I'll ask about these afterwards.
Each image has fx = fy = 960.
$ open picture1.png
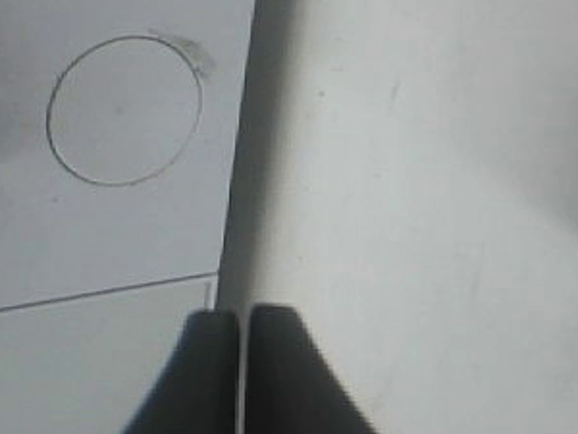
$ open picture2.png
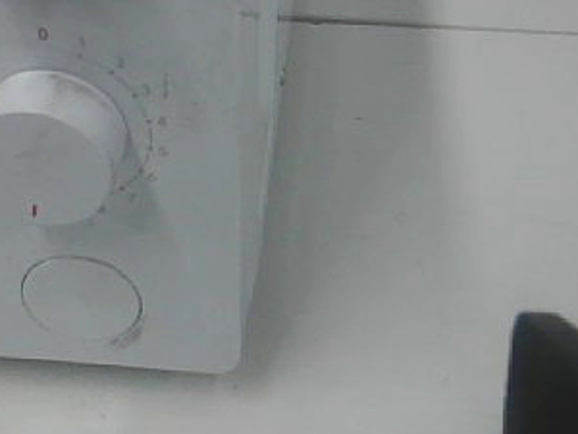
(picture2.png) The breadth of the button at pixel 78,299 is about 3.5 cm.
